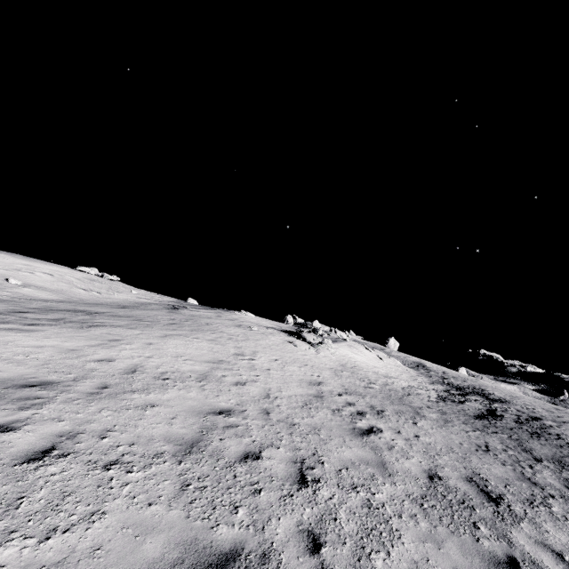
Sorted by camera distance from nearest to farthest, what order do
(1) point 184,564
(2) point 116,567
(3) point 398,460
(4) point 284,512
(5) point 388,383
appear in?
1. (2) point 116,567
2. (1) point 184,564
3. (4) point 284,512
4. (3) point 398,460
5. (5) point 388,383

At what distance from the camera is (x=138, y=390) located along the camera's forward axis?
7.18 meters

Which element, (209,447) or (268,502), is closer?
(268,502)

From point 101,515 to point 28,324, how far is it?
9833mm

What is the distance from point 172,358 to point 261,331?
8355 mm

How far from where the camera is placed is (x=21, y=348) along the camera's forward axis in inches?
316

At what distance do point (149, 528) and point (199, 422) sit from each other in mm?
2922

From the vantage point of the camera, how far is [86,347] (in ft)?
30.4

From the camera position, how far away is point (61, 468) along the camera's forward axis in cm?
404

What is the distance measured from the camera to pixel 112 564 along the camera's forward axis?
2.90m

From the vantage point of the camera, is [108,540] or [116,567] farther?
[108,540]

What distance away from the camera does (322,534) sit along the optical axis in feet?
12.8

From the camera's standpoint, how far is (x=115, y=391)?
22.4 ft

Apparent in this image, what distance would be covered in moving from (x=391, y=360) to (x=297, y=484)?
71.8 feet

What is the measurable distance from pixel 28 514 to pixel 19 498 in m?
0.32

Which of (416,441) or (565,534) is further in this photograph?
(416,441)

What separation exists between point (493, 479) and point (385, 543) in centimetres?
458

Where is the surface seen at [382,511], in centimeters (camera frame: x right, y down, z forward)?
(162, 374, 468)

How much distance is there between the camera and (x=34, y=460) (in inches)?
161

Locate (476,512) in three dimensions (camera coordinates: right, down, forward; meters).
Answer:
(3.51, 4.18, 5.22)

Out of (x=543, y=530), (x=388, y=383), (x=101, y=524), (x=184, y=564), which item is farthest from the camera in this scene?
(x=388, y=383)

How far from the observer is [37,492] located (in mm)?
3549

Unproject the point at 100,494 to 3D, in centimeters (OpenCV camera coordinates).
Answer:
(-242, 277, 375)
